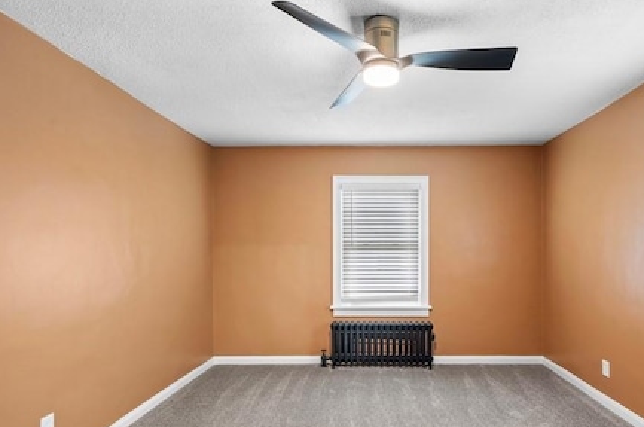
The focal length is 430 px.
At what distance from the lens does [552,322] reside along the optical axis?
14.4ft

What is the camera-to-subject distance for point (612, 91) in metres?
3.09

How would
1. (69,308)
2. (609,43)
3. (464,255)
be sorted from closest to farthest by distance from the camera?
(609,43), (69,308), (464,255)

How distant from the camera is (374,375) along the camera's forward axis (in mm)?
4340

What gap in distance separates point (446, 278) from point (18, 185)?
390 centimetres

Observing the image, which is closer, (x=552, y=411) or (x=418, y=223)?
(x=552, y=411)

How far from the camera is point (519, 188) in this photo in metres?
4.78

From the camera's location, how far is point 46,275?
104 inches

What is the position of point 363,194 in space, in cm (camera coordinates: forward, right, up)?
(502, 50, 21)

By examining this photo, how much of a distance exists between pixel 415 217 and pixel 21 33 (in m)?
3.68

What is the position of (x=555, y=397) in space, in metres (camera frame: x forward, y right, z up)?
(3.45, 2.03, -1.61)

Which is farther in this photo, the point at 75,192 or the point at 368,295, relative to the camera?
the point at 368,295

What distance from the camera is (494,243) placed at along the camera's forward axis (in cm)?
477

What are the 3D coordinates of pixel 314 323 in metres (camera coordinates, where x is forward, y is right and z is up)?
(4.94, -0.07, -1.27)

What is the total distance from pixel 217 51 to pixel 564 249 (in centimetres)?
364

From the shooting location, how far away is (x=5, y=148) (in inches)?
95.4

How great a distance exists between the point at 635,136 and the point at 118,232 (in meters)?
3.87

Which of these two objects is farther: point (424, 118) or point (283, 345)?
point (283, 345)

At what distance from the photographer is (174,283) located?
13.8 feet

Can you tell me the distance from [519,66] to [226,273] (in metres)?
3.74

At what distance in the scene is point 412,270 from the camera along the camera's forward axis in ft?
16.1

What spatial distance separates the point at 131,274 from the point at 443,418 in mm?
2653

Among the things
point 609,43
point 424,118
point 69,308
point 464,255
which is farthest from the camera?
point 464,255
